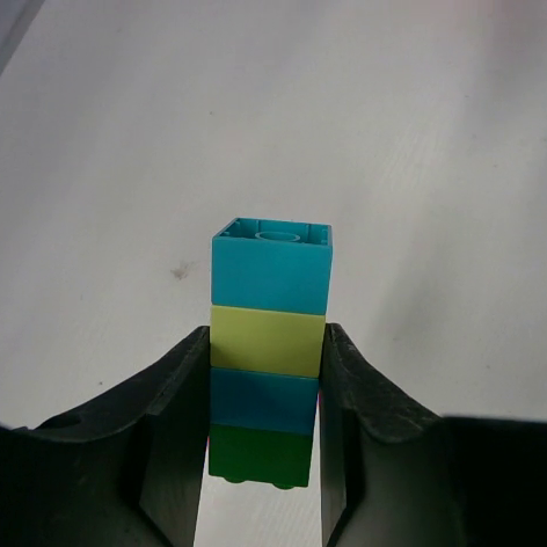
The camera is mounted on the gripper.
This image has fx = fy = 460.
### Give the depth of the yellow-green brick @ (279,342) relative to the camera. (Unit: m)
0.124 m from the camera.

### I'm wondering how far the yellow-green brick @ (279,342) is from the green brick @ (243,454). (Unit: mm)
40 mm

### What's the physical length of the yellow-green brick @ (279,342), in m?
I'd say 0.031 m.

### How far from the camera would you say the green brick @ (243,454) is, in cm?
I'd say 13.7 cm.

